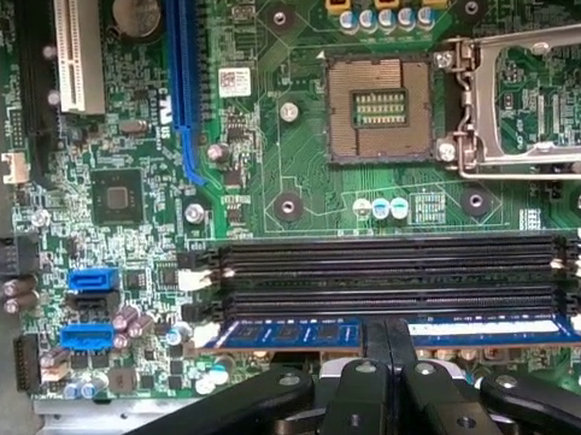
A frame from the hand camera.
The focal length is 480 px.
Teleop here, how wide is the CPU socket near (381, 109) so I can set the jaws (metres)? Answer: Approx. 0.041 m.
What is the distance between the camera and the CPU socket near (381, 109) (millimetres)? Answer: Approx. 188 mm.
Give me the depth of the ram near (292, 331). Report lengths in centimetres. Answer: Approx. 18.2 cm.
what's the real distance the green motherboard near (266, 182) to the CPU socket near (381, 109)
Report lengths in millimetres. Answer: Approx. 55 mm.
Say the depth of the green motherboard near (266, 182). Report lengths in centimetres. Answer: Approx. 19.4 cm.
